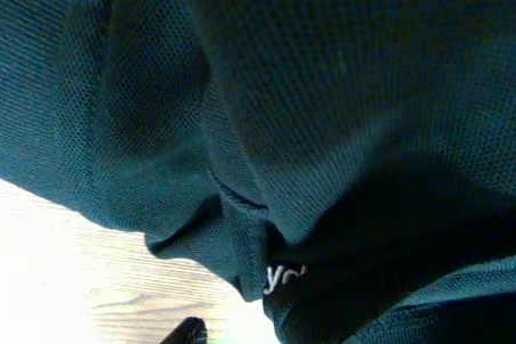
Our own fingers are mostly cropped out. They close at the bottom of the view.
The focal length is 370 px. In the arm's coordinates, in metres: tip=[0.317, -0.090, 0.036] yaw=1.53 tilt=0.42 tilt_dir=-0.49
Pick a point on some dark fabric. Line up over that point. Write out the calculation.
Dark fabric: at (376, 142)
Spot straight below the gripper: (270, 301)
Error right in the picture: about 0.018 m
Error up in the picture: about 0.050 m
Picture right, in the arm's axes = (cos(yaw), sin(yaw)) = (cos(1.53), sin(1.53)) = (0.041, 0.999)
Picture up, in the arm's axes = (-sin(yaw), cos(yaw)) = (-0.999, 0.041)
Move = error right * picture right + error up * picture up = 0.018 * (0.041, 0.999) + 0.050 * (-0.999, 0.041) = (-0.049, 0.020) m
Goal = tip + move = (0.317, -0.090) + (-0.049, 0.020) = (0.268, -0.070) m
Distance to move = sqrt((-0.049)^2 + 0.020^2) = 0.053 m
Lined up to begin with (within 0.02 m)? 0.053 >= 0.02, so no
